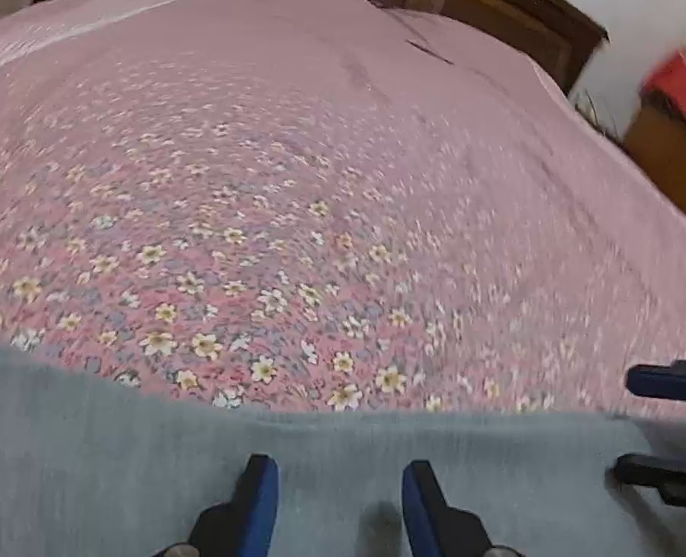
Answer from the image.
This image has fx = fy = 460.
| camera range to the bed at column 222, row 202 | 9.9 in |
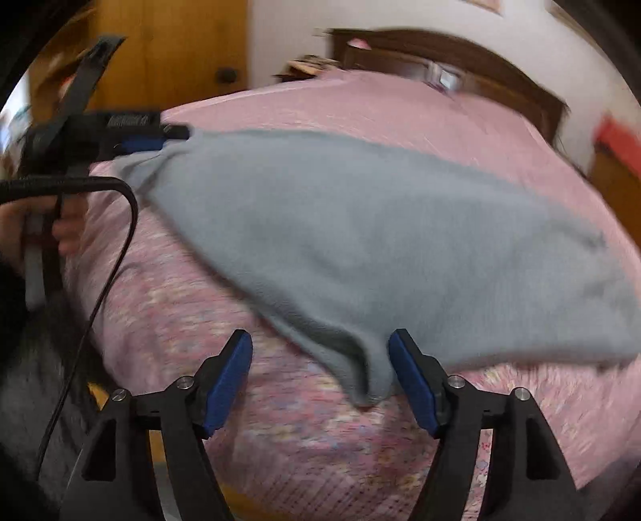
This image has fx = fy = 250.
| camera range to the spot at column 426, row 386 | 2.9 in |
